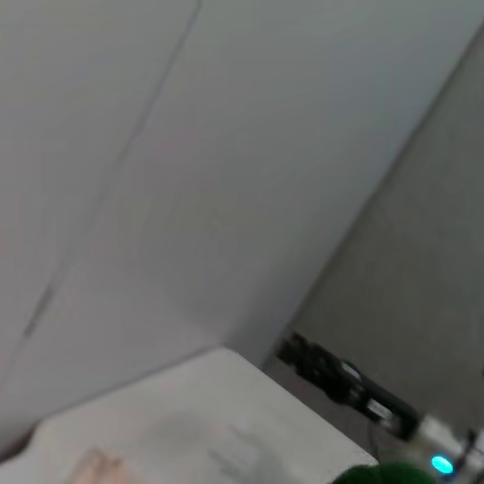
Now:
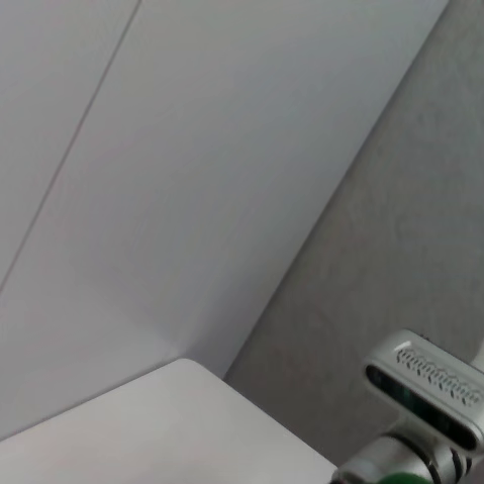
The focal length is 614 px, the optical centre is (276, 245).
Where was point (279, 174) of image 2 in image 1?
[321, 169]
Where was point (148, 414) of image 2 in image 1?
[187, 399]
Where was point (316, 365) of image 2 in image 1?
[350, 363]
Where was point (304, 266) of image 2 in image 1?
[341, 264]
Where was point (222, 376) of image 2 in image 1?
[257, 370]
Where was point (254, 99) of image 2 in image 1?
[300, 93]
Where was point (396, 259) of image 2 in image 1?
[434, 259]
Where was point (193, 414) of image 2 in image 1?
[230, 402]
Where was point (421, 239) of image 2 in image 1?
[461, 241]
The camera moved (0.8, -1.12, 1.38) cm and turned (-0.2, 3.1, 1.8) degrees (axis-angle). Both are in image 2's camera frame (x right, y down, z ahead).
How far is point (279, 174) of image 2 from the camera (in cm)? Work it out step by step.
Same point in image 1: (321, 169)
Lens distortion: small
Without the rotation = (321, 169) rotated by (0.2, -3.1, -1.8) degrees = (285, 166)
Disparity in y = 166 - 174 = -8 px, too small to triangulate
Estimated depth: about 78.7 cm
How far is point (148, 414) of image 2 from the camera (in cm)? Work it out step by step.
Same point in image 1: (187, 399)
Lens distortion: small
Without the rotation = (187, 399) rotated by (0.2, -3.1, -1.8) degrees = (158, 401)
Disparity in y = 401 - 414 = -13 px
Pixels from centre = 401 - 245 = 156 px
Depth = (focal length * move down - pixels from centre * move ahead) / disparity = (614 * (-1.12) - 156 * 1.38) / (-13) = (-687.68 - 215.28) / (-13) = -902.96 / (-13) = 69.5 cm
